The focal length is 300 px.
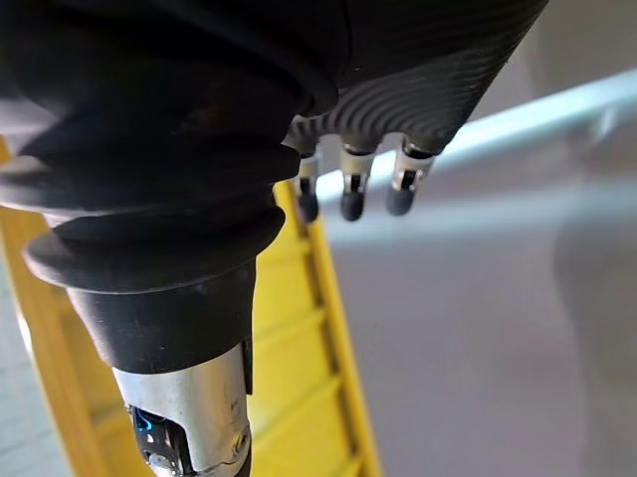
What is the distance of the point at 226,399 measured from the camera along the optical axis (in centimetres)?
8.4

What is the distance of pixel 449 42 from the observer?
7.0cm

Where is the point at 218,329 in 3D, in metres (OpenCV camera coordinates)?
(-0.023, 0.020, 0.075)

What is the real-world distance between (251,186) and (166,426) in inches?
2.63

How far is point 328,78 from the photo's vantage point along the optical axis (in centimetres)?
6.6

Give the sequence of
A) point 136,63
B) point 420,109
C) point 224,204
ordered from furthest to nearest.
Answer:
point 420,109, point 224,204, point 136,63

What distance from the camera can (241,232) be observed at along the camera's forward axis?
0.216 ft

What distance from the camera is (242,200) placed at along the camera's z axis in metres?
0.066

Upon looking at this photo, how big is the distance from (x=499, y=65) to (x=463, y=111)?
0.020 meters

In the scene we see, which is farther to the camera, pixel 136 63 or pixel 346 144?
pixel 346 144

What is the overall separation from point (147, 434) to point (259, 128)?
0.083m

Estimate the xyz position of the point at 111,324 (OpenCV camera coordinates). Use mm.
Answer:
(-46, 17, 69)

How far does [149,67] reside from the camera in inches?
1.63

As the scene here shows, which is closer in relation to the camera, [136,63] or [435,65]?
[136,63]

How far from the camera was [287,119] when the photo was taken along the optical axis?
70mm

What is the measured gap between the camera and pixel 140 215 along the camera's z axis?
57mm

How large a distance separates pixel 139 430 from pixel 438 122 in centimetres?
13.7

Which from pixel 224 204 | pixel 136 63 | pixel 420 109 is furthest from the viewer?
pixel 420 109

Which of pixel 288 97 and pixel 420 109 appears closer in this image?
pixel 288 97

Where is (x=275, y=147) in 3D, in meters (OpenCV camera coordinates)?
(-0.008, -0.024, 0.068)

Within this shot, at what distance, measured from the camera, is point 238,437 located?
0.086 m
